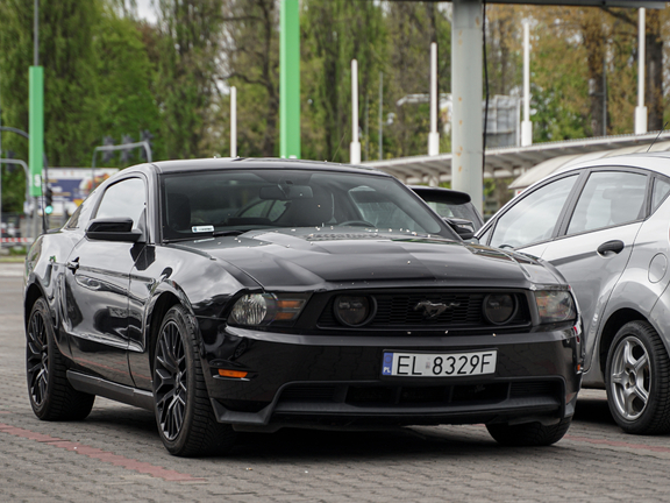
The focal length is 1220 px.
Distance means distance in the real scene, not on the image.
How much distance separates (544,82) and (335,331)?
4429 cm

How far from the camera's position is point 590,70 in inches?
1756

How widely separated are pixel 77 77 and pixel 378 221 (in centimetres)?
6573

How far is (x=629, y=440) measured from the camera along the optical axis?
6.39 metres

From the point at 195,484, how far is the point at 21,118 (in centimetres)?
6562

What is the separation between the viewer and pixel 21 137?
6773 cm

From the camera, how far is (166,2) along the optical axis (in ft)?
218

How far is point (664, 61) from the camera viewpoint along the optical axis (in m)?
46.7

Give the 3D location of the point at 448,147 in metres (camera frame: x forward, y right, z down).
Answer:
(63.47, 5.92, -5.43)

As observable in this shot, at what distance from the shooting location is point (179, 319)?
541 centimetres

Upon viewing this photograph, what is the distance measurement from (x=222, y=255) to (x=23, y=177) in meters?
73.7

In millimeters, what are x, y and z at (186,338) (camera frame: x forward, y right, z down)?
(5309, -648, 379)

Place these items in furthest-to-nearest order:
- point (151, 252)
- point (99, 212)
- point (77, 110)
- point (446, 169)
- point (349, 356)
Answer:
point (77, 110) → point (446, 169) → point (99, 212) → point (151, 252) → point (349, 356)

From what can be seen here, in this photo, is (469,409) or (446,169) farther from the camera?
(446,169)

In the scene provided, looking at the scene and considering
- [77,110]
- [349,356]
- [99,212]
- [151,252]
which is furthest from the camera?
[77,110]

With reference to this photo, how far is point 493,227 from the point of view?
8521 mm

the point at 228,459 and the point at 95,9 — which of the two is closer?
the point at 228,459

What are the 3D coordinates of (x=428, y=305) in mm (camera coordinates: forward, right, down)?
(5146, 396, 229)

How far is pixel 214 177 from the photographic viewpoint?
21.3 feet

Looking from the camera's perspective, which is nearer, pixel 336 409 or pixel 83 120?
pixel 336 409

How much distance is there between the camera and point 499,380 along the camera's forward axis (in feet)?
17.3

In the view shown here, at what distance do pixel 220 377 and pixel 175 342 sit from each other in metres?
0.47

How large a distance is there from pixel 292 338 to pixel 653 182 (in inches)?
110
